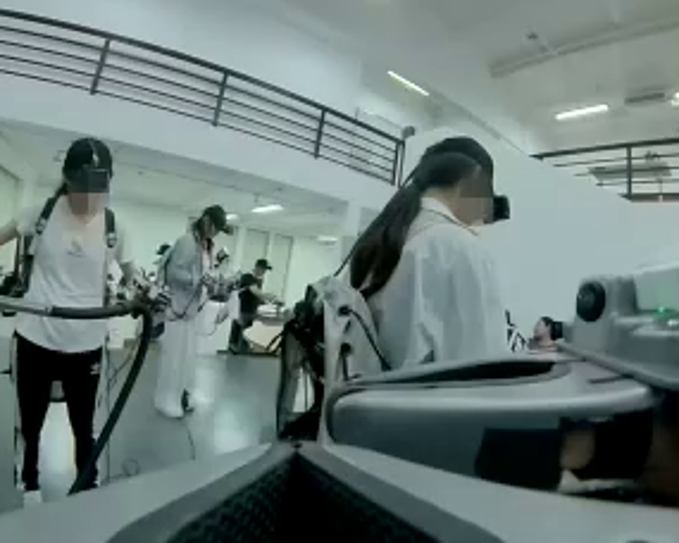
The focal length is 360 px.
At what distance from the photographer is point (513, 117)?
7926 millimetres

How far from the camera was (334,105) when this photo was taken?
5318 millimetres

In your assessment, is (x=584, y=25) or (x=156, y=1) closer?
(x=156, y=1)

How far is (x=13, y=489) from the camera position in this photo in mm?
1064

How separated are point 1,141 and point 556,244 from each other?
7.744 meters

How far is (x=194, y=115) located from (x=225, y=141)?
524mm

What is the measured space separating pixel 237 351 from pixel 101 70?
3.952 meters

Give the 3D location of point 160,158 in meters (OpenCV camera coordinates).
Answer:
(-2.150, -1.401, 3.945)

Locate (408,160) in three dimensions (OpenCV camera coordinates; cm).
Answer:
(113.5, -178.9, 571.1)

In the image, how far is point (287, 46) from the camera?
477.8 cm

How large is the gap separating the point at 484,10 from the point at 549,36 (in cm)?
130.5

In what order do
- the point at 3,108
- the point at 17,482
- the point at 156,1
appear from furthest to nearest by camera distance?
the point at 156,1, the point at 3,108, the point at 17,482

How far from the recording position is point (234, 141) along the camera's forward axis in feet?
13.750

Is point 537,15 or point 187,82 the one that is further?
point 537,15

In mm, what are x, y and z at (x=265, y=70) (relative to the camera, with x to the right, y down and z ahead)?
(-977, -2827, 4576)

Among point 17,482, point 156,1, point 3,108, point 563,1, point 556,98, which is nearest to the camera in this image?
point 17,482

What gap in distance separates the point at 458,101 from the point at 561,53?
210.6 centimetres

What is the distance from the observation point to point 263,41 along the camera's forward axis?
453.2 cm

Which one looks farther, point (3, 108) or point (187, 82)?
point (187, 82)

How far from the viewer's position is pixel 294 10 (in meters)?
4.678

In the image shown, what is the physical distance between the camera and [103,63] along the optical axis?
323.0 centimetres

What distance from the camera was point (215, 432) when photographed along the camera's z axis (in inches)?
91.86

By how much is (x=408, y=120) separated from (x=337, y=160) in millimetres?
3227
